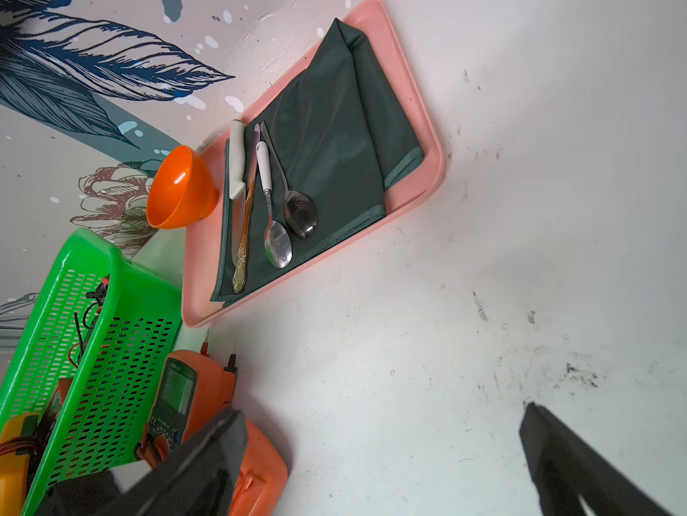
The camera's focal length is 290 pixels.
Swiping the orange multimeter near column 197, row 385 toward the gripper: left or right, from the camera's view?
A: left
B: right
B
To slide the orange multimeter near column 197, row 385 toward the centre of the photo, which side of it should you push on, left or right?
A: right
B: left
B
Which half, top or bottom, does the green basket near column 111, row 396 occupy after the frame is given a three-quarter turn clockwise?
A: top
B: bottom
B
